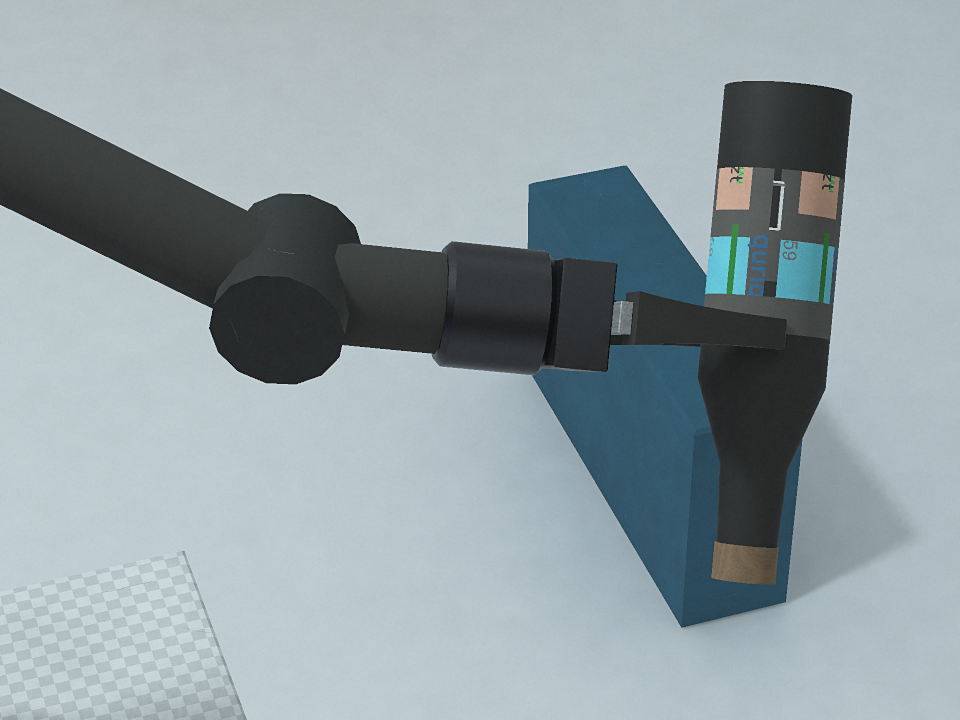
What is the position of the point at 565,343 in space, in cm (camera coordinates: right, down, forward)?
(3.8, -0.7, 108.8)

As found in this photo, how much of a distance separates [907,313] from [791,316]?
1849 mm

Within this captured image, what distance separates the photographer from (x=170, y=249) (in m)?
1.07

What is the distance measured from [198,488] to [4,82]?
36.87 inches

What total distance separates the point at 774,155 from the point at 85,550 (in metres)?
1.60

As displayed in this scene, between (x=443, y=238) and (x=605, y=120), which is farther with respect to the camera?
(x=605, y=120)

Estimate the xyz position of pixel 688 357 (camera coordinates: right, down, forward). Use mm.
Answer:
(208, -2, 2419)

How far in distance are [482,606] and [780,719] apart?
0.34 metres

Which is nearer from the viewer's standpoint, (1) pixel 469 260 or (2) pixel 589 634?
(1) pixel 469 260

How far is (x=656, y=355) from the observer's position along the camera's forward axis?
2422 millimetres

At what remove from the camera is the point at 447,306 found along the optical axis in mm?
1088

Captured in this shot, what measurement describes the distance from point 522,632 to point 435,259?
1418 mm

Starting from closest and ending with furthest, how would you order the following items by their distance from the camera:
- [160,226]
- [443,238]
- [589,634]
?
[160,226] < [589,634] < [443,238]

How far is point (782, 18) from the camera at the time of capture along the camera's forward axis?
3493 millimetres

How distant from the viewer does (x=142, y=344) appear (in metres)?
2.87

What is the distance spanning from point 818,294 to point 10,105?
0.38m

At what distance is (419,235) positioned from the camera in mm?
3053

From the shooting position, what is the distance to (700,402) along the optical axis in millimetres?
2361

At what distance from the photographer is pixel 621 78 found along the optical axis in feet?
11.02

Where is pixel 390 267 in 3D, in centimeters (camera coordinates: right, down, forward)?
(-4.0, -4.2, 109.1)

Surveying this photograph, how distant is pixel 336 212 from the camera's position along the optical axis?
3.643 feet

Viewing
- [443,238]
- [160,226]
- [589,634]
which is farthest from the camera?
[443,238]

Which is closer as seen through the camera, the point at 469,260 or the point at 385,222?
the point at 469,260
